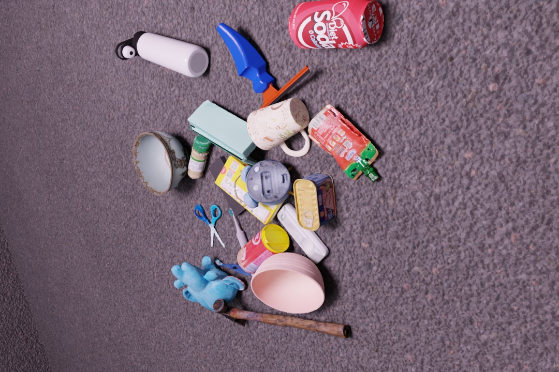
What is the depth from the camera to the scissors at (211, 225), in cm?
119.6
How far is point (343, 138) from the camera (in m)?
0.810
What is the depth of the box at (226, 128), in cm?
102.6
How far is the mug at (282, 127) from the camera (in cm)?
90.3
